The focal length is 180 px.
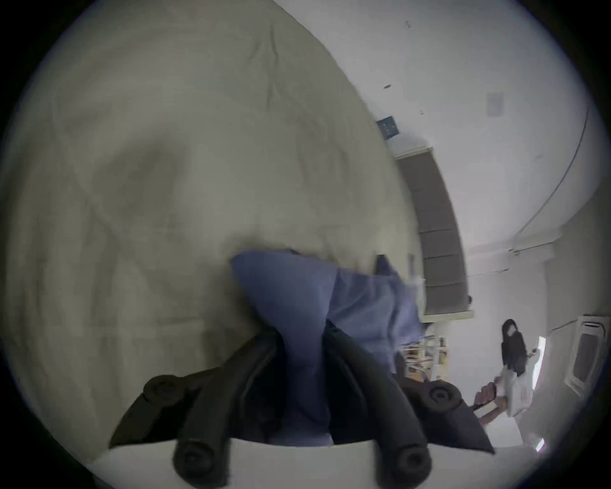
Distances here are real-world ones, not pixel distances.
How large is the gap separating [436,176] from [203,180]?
1.36 metres

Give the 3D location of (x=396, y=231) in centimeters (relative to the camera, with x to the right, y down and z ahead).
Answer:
(26.0, -3.9, 47.8)

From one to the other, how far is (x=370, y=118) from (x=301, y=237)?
89.8 cm

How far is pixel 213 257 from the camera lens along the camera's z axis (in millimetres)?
82

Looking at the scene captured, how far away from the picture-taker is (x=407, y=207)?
822 millimetres

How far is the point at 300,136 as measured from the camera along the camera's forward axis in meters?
0.16

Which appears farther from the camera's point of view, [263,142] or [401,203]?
[401,203]

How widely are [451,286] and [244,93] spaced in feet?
3.71

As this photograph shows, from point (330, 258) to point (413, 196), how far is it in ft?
3.77

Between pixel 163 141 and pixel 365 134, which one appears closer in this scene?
pixel 163 141

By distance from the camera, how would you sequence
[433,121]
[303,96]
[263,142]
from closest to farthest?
[263,142], [303,96], [433,121]

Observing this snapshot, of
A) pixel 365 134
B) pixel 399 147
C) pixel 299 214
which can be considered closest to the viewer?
pixel 299 214

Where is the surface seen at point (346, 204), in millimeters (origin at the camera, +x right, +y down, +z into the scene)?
(51, -52, 220)

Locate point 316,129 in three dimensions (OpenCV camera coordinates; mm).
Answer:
(12, -140, 188)

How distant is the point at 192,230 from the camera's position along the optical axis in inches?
2.95

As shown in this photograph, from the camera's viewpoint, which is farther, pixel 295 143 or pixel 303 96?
pixel 303 96

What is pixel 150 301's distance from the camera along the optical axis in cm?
5.5

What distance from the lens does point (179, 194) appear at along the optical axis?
2.76 inches

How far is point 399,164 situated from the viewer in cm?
114.9

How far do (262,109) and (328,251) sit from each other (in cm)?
13.9

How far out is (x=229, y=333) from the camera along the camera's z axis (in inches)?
3.27

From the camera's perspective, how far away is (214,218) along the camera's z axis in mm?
85

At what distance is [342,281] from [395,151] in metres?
1.41
